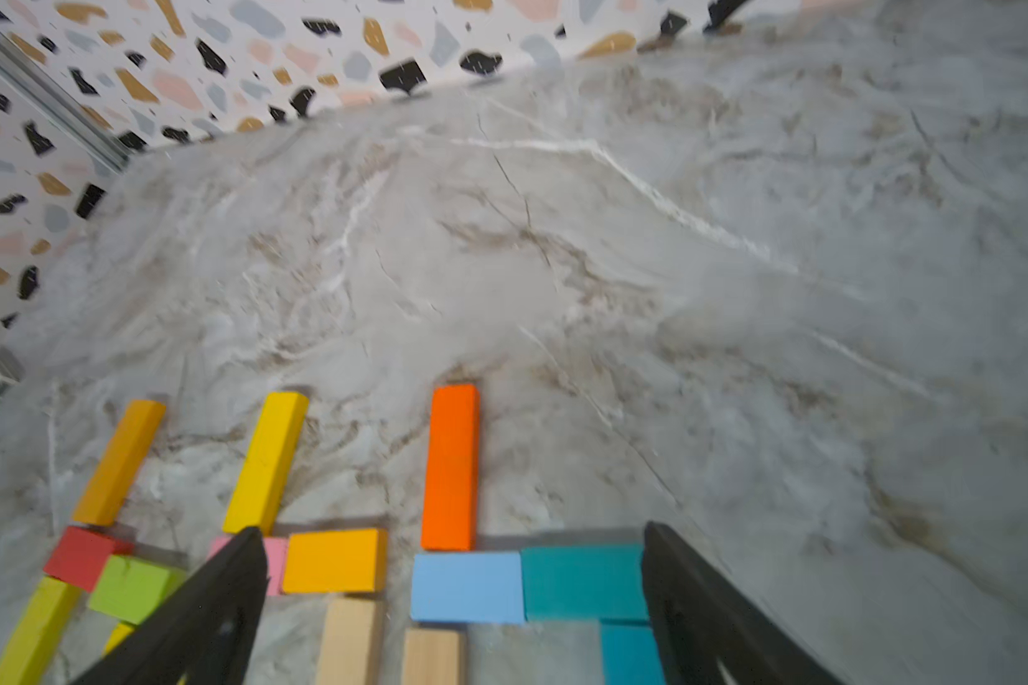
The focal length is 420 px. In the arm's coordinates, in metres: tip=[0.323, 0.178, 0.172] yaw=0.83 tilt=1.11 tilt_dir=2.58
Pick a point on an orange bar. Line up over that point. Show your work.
Orange bar: at (450, 491)
Going straight down, the gripper lands at: (553, 590)
Gap right in the image ~ -0.053 m
Gap up in the image ~ 0.046 m
Image right, in the arm's axes = (cos(yaw), sin(yaw)) = (cos(0.83), sin(0.83)) = (0.675, 0.738)
Image up, in the arm's axes = (-sin(yaw), cos(yaw)) = (-0.738, 0.675)
Move = gap right * image right + gap up * image up = -0.053 * (0.675, 0.738) + 0.046 * (-0.738, 0.675) = (-0.070, -0.008) m
Target = tip + move = (0.323, 0.178) + (-0.070, -0.008) = (0.253, 0.170) m
Distance to move = sqrt((-0.070)**2 + (-0.008)**2) = 0.070 m
Lined up before moving (within 0.02 m)? 0.070 >= 0.02, so no
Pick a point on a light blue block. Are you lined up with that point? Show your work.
Light blue block: at (467, 587)
Going straight down, the gripper lands at: (553, 590)
Gap right in the image ~ -0.044 m
Gap up in the image ~ 0.002 m
Image right, in the arm's axes = (cos(yaw), sin(yaw)) = (cos(0.83), sin(0.83)) = (0.675, 0.738)
Image up, in the arm's axes = (-sin(yaw), cos(yaw)) = (-0.738, 0.675)
Move = gap right * image right + gap up * image up = -0.044 * (0.675, 0.738) + 0.002 * (-0.738, 0.675) = (-0.031, -0.031) m
Target = tip + move = (0.323, 0.178) + (-0.031, -0.031) = (0.292, 0.147) m
Distance to move = sqrt((-0.031)**2 + (-0.031)**2) = 0.044 m
Lined up (within 0.02 m)? 0.044 >= 0.02, so no
